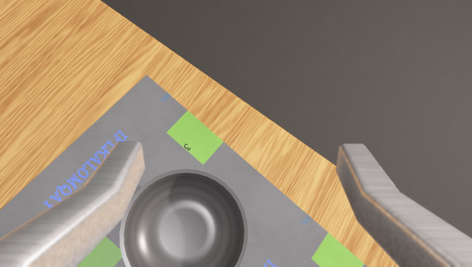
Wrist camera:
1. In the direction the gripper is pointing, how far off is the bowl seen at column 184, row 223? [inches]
4.3 in
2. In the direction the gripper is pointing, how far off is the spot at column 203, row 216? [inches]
4.5 in
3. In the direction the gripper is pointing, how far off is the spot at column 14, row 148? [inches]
4.9 in
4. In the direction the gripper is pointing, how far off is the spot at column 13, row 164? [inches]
4.6 in
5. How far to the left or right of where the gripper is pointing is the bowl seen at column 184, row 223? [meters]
left by 0.045 m
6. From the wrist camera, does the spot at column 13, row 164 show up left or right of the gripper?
left
